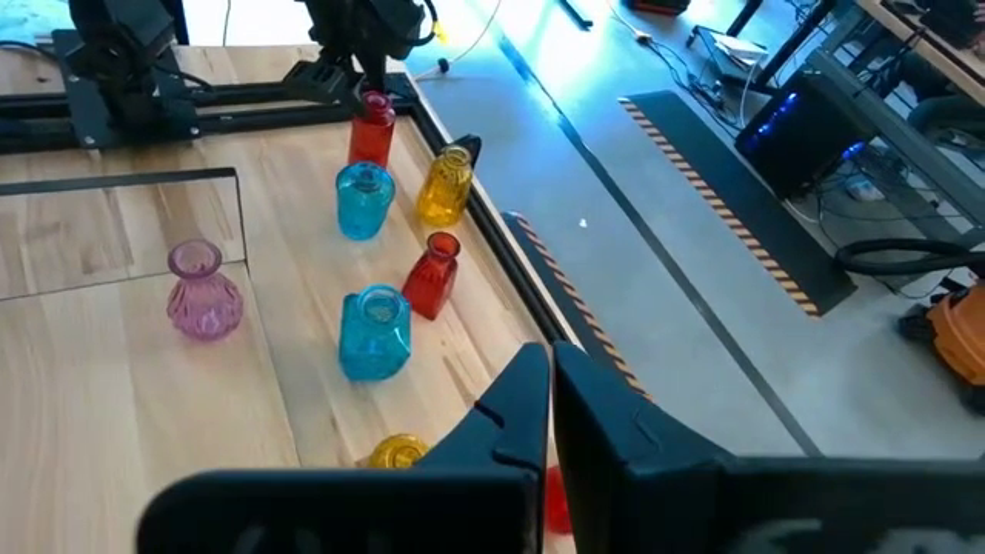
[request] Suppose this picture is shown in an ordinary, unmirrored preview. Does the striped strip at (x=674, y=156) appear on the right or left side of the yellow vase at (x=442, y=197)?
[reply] right
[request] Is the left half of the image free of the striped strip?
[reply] yes
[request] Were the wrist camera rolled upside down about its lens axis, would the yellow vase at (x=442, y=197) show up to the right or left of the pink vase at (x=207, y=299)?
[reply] left
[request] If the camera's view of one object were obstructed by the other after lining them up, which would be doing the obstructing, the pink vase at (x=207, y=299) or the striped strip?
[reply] the pink vase
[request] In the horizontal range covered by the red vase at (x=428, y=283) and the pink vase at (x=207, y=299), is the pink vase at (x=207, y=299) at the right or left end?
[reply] left
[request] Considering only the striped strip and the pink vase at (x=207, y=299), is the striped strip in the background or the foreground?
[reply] the background
